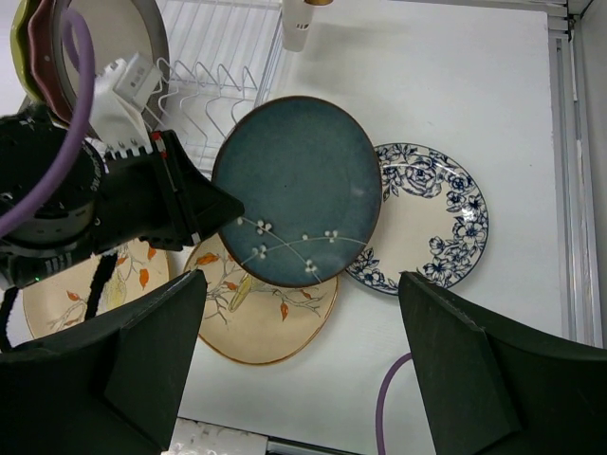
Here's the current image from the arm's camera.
**Question:** How far forward until the jaws are level with the dark teal bowl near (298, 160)?
A: 0.262 m
B: 0.732 m
C: 1.224 m
D: 0.438 m
**Answer:** A

